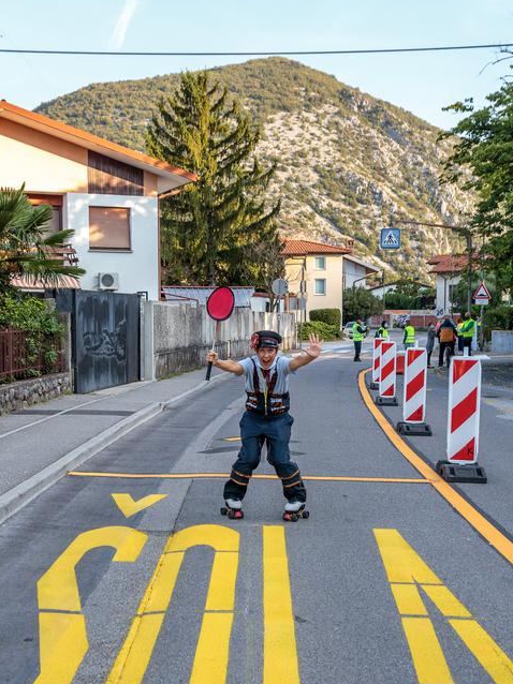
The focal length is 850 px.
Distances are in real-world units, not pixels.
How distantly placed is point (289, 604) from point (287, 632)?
0.43 m

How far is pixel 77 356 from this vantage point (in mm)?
17822

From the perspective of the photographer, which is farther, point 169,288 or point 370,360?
point 169,288

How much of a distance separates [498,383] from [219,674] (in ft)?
71.2

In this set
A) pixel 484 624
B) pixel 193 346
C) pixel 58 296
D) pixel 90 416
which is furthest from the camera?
pixel 193 346

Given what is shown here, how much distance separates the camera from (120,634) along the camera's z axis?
4.42 m

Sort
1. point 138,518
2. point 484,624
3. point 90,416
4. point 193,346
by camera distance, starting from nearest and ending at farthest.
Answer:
point 484,624, point 138,518, point 90,416, point 193,346

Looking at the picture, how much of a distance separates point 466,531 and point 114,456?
5.09 metres

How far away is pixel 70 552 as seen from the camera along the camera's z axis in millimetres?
5993

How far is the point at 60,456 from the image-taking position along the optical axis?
972 cm

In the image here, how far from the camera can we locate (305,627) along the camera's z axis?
4.49 meters

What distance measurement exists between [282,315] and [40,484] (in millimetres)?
42383

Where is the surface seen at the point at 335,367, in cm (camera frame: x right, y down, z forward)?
(290, 94, 3133)

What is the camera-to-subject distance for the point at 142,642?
168 inches

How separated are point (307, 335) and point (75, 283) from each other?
128 feet

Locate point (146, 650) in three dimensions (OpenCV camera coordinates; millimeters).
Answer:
(-553, 1551, 4173)

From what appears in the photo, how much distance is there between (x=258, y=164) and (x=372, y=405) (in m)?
39.8

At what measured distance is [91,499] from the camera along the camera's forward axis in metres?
7.80

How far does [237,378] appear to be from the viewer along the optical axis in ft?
85.4

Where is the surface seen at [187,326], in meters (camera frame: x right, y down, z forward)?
(-2.20, -0.49, 26.91)

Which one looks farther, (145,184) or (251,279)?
(251,279)

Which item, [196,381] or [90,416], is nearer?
[90,416]

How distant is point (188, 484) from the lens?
8.46 meters
